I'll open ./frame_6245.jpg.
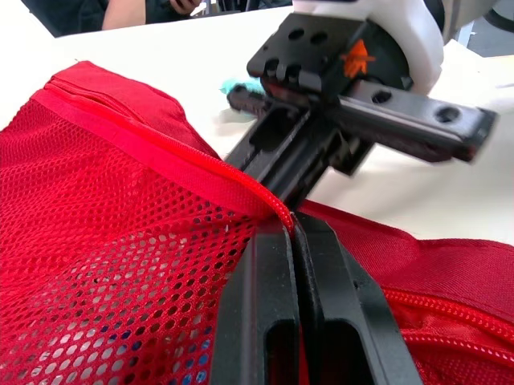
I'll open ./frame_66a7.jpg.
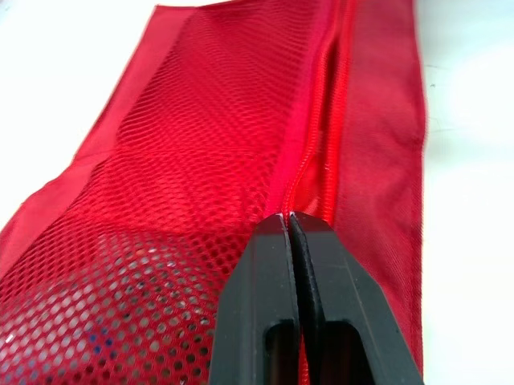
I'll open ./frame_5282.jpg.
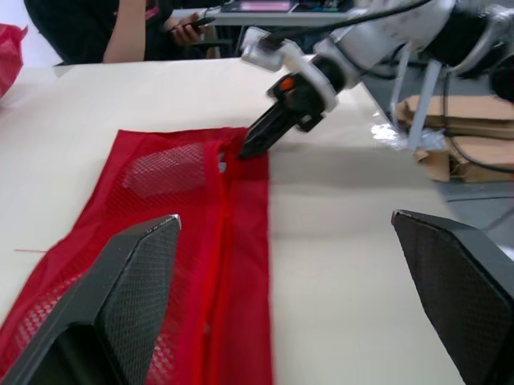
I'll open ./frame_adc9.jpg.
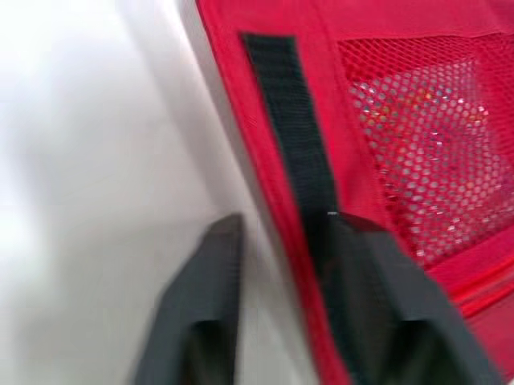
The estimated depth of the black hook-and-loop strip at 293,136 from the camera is one hundred millimetres.
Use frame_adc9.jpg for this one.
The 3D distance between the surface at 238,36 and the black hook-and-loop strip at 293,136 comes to thirty-seven millimetres.
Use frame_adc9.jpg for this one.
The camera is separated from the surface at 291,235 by ninety-six millimetres.
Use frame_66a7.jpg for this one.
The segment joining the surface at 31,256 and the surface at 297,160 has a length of one hundred twenty-two millimetres.
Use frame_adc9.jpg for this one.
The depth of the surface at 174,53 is one hundred three millimetres.
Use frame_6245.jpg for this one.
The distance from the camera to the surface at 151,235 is one hundred twelve millimetres.
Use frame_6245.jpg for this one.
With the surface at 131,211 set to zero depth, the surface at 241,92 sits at twenty-one millimetres.
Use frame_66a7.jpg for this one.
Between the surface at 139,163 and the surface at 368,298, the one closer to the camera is the surface at 368,298.
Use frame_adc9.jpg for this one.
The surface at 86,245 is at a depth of eighty-seven millimetres.
